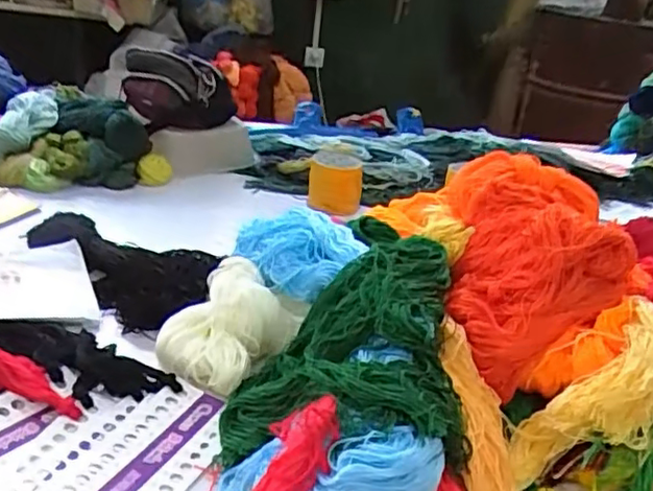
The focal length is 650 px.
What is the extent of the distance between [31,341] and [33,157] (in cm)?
49.5

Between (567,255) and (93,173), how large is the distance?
2.441 feet

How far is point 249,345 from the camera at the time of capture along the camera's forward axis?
63.1 centimetres

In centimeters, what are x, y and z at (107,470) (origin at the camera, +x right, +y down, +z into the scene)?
(-17.0, 17.4, 50.6)

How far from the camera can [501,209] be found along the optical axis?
0.732 m

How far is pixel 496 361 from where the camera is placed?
0.569 meters

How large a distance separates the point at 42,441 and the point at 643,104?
1330 millimetres

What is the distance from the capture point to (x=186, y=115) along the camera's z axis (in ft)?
3.718

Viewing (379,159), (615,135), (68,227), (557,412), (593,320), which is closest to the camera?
(557,412)

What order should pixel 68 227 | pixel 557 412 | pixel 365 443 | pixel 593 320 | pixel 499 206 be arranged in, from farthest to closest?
1. pixel 68 227
2. pixel 499 206
3. pixel 593 320
4. pixel 557 412
5. pixel 365 443

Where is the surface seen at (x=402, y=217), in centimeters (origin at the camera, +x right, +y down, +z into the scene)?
(9.5, -3.5, 82.7)

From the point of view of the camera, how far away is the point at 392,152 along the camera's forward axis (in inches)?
47.28

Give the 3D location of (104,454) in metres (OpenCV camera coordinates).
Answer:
(-0.177, 0.166, 0.519)

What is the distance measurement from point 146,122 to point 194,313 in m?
0.607

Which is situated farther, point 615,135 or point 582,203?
point 615,135

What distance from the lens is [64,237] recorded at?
0.779m

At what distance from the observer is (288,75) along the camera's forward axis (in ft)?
8.529

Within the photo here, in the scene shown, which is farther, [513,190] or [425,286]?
[513,190]

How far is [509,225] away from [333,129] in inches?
25.96

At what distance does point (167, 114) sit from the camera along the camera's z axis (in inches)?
44.85

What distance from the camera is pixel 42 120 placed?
1.079 metres

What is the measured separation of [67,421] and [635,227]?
0.650 m

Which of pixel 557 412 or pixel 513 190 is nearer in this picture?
pixel 557 412
